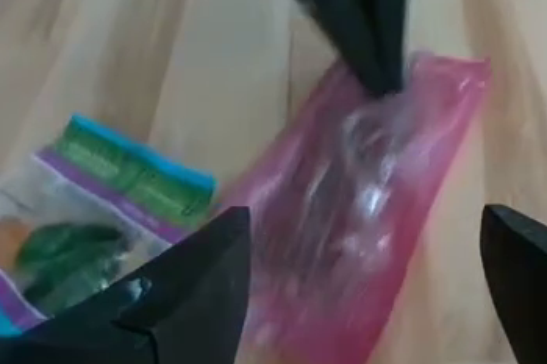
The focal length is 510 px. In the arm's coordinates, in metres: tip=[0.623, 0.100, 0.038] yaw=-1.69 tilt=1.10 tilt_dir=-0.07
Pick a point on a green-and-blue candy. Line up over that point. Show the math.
Green-and-blue candy: pixel (92, 221)
Going straight down, the gripper lands at: (384, 295)
Error right in the picture ≈ -0.080 m
Error up in the picture ≈ 0.021 m
Picture right, in the arm's axes = (cos(yaw), sin(yaw)) = (cos(-1.69), sin(-1.69)) = (-0.119, -0.993)
Picture up, in the arm's axes = (-sin(yaw), cos(yaw)) = (0.993, -0.119)
Move = error right × picture right + error up × picture up = -0.080 × (-0.119, -0.993) + 0.021 × (0.993, -0.119) = (0.030, 0.077) m
New position = tip + move = (0.623, 0.100) + (0.030, 0.077) = (0.653, 0.177) m
Distance to move = √(0.030² + 0.077²) = 0.083 m
Lined up to begin with (within 0.02 m)? 0.083 ≥ 0.02, so no
